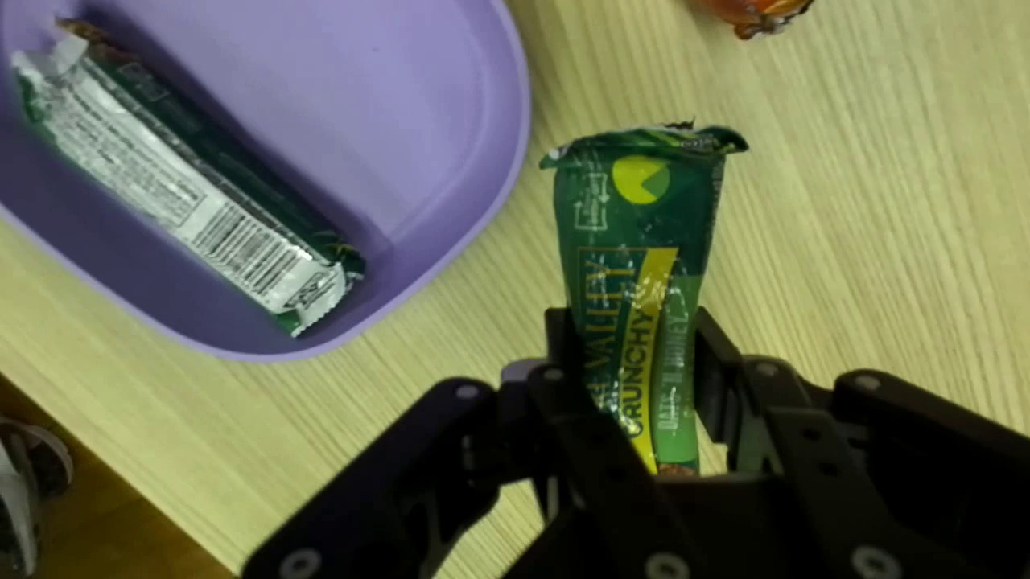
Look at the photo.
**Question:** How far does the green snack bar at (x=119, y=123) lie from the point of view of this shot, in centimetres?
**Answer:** 19.6 centimetres

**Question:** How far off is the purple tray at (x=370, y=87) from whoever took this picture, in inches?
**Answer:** 8.5 inches

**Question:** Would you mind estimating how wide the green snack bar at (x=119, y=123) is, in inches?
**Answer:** 1.6 inches

